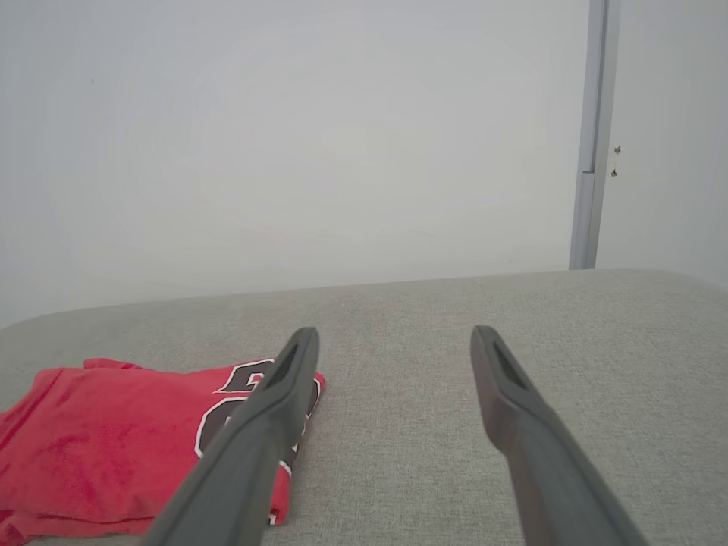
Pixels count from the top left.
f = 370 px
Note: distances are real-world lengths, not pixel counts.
Input: Distance between the point at column 677, row 264 and the point at column 161, row 84 please
A rough figure will do.
Output: 972 millimeters
Input: Of the point at column 220, row 87 and the point at column 573, row 489, which is a longer way from the camera?
Output: the point at column 220, row 87
Input: For this image, determine the depth of the point at column 161, row 84. A rough figure will do.
Output: 632 millimeters
Input: Please tell me the depth of the point at column 550, row 215 as seen from the camera. A rough figure will do.
Output: 633 millimeters
Input: Could you estimate how far the point at column 345, row 459 is from the camera? A rough figure will do.
Output: 259 millimeters
Input: How far off is the point at column 677, row 264 from whoever took this picture? A rough figure will do.
Output: 670 millimeters
Input: What distance is the point at column 676, row 138 from the camera at? A rough figure will do.
Output: 584 millimeters
